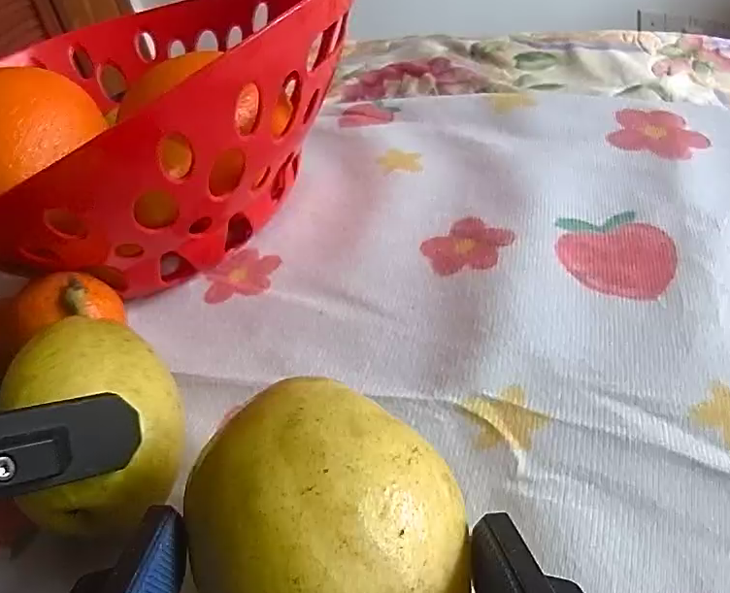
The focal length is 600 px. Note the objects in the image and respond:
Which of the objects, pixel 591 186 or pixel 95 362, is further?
pixel 591 186

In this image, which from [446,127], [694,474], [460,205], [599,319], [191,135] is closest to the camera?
[694,474]

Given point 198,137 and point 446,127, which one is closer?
point 198,137

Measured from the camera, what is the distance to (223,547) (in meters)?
0.10

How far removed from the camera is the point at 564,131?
0.28 meters

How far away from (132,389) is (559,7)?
196.8 centimetres

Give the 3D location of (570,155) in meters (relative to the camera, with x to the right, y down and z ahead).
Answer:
(0.098, -0.068, 0.268)

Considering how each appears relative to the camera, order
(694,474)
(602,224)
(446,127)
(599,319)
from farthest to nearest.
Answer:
(446,127)
(602,224)
(599,319)
(694,474)

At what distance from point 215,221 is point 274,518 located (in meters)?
0.15

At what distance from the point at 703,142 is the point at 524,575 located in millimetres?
260

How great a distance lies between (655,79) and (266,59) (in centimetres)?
97.1

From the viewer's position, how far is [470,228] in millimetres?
240

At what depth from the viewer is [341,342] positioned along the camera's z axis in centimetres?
20.6

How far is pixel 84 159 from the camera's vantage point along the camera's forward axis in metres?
0.15

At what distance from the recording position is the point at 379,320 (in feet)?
0.69

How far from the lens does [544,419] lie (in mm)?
167

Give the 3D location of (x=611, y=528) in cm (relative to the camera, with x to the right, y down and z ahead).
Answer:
(6.5, 5.9, 13.8)

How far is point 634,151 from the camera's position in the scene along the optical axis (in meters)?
0.26

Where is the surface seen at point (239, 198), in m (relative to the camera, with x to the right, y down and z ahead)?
(-0.047, -0.037, 0.219)

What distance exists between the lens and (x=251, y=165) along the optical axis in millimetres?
207

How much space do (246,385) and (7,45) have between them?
3.738ft

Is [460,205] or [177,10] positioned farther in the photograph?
[177,10]

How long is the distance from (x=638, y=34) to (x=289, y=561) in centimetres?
123.4
